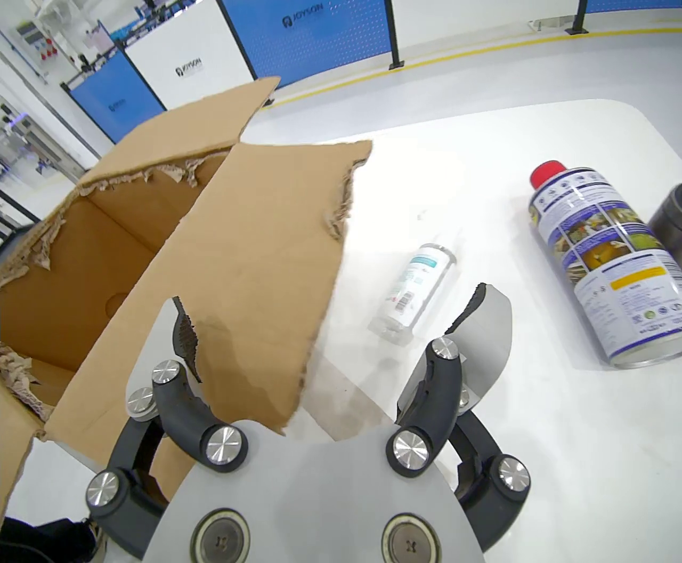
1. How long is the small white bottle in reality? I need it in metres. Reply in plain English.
About 0.109m, I think.
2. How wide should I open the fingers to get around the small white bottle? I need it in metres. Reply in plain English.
Roughly 0.037m.
